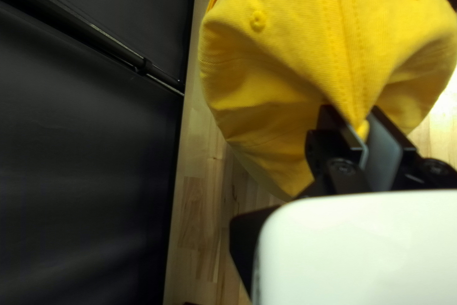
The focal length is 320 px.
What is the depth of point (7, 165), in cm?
39.6
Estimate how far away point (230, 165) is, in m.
0.660
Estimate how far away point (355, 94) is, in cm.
12.4
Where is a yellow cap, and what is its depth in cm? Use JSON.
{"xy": [316, 60], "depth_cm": 12.1}
